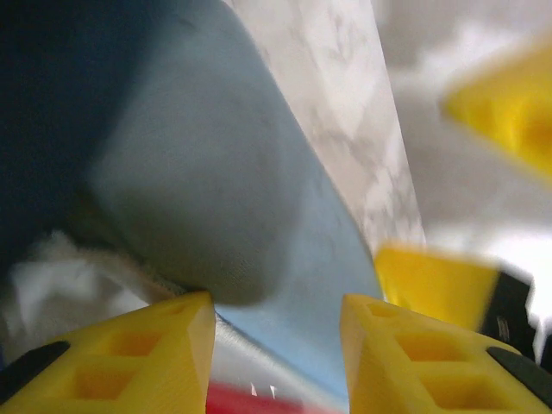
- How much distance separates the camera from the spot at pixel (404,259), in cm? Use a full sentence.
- The camera sees the spot at pixel (404,259) at a depth of 17.2 cm.
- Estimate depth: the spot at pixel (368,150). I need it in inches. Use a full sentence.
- The spot at pixel (368,150) sits 9.8 in from the camera.
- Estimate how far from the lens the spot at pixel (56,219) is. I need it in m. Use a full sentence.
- The spot at pixel (56,219) is at a depth of 0.081 m.
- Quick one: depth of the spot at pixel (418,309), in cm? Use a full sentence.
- Relative to the camera, the spot at pixel (418,309) sits at a depth of 15.9 cm.
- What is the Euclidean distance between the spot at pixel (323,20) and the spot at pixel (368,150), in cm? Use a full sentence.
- The vector from the spot at pixel (323,20) to the spot at pixel (368,150) has a length of 9.4 cm.
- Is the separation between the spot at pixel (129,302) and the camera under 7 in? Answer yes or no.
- Yes
